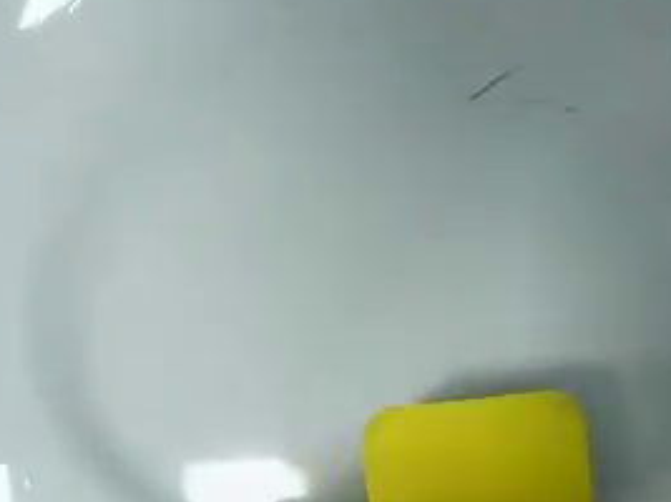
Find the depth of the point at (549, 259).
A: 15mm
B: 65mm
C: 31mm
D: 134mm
D: 134mm
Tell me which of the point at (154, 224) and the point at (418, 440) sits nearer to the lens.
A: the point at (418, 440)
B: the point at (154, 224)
A: the point at (418, 440)
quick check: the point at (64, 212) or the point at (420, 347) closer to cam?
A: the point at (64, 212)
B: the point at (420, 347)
B: the point at (420, 347)
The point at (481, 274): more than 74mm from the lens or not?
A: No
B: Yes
B: Yes
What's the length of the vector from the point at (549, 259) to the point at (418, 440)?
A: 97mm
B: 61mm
B: 61mm
